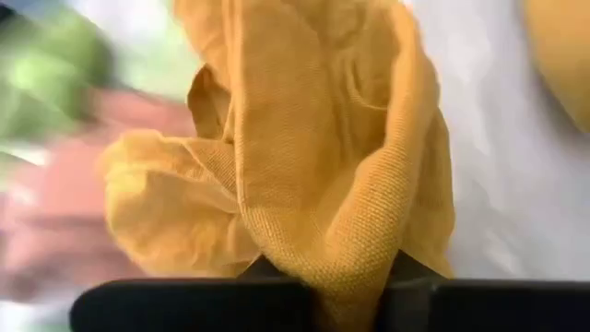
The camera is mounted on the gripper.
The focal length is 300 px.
is pixel [412, 112] behind pixel [494, 69] depth-wise

No.

Looking at this photo, is pixel [299, 211] or pixel [80, 98] farther from where the picture was taken?

Pixel [80, 98].

how far away is pixel [412, 112] from pixel [154, 44]
Report lengths in centimetres.

33.7 cm.

Give me the direct distance from pixel [115, 98] to pixel [494, 69]. Report lengths in centimetres.

31.6 cm.

If I drew a straight line from pixel [532, 88] to pixel [80, 98], how long would it be? Report lengths in centimetres.

35.6 cm.

